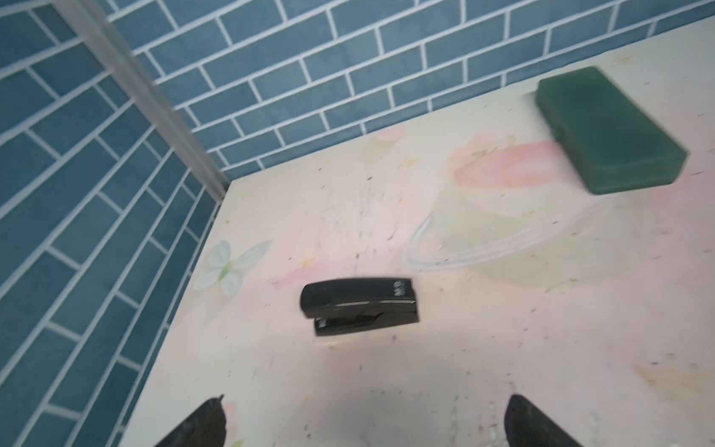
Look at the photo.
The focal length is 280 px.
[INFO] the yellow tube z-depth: no yellow tube visible
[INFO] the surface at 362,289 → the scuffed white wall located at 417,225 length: no scuffed white wall in this image
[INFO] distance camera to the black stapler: 235 mm
